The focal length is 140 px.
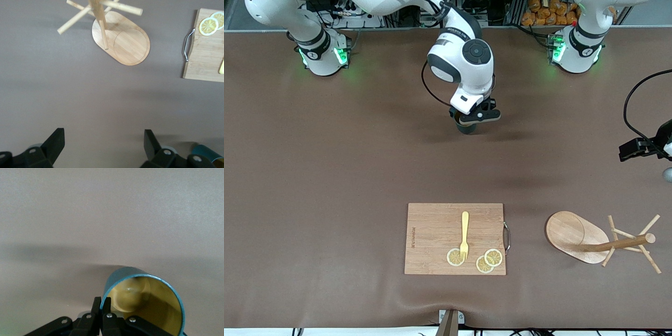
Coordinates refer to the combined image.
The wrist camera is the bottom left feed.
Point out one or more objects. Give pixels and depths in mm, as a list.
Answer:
- cup [143,297]: 216 mm

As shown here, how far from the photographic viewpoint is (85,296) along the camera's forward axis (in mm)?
260

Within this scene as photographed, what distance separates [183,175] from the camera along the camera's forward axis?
0.710 feet

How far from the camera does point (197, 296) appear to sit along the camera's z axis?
25.0 cm

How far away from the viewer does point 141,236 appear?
237 mm

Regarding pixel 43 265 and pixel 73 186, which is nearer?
pixel 73 186

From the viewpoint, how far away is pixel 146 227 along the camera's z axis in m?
0.234

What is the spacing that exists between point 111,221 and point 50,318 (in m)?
0.224

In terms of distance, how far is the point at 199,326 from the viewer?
258 mm

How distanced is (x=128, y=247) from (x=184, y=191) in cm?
12.6

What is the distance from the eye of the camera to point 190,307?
0.832ft

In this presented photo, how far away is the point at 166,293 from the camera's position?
0.168 metres

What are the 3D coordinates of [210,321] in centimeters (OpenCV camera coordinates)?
(18.3, 13.0, 25.5)

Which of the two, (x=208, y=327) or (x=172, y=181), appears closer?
(x=172, y=181)

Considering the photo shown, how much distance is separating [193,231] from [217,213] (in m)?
0.045

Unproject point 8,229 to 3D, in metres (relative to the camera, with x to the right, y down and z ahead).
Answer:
(-0.186, -0.040, 0.248)

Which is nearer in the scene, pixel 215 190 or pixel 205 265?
pixel 215 190

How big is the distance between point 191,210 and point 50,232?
24.2 cm
